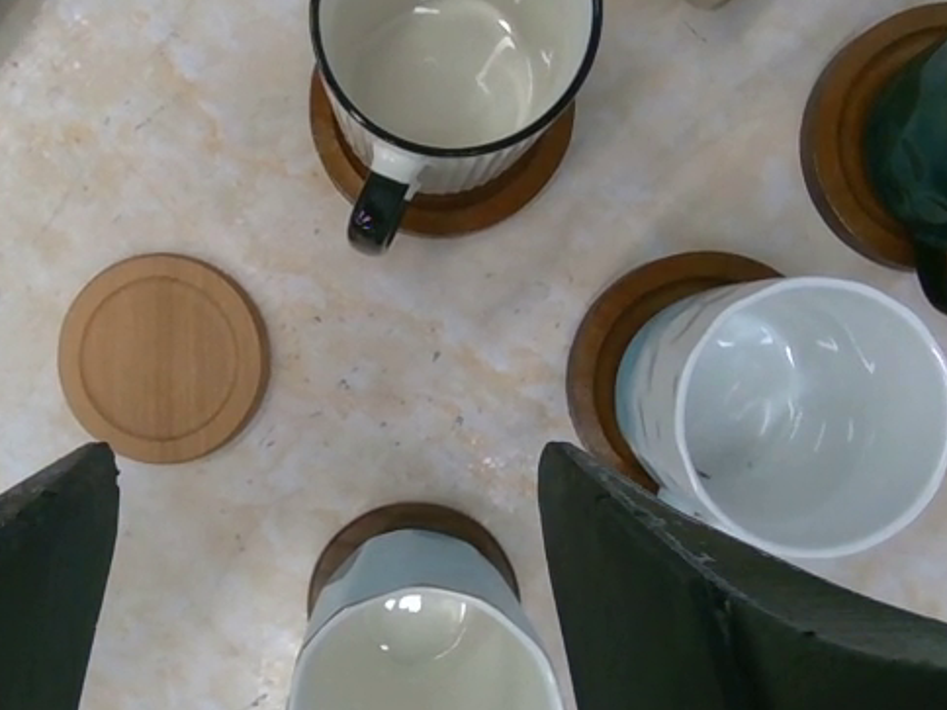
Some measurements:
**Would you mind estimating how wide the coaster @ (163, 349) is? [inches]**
3.5 inches

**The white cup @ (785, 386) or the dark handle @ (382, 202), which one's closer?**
the dark handle

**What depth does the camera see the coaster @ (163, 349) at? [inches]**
14.3 inches

